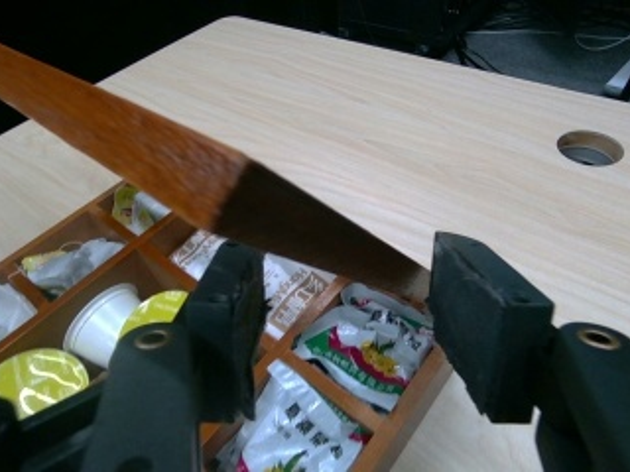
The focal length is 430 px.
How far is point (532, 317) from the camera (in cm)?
6.9
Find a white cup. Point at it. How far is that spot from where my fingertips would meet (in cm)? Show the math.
Where the fingertips would meet: pixel (344, 260), depth ≈ 11.2 cm
White cup: pixel (91, 337), depth ≈ 23.9 cm
Forward = object depth − fingertip depth = 23.9 − 11.2 = 12.7 cm
Right of the fingertips ≈ -13.1 cm
Down from the fingertips ≈ 5.1 cm
Distance = √(forward² + right² + down²) = √(12.7² + (-13.1)² + 5.1²) = 18.9 cm
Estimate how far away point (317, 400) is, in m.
0.194
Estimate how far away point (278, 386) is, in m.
0.198
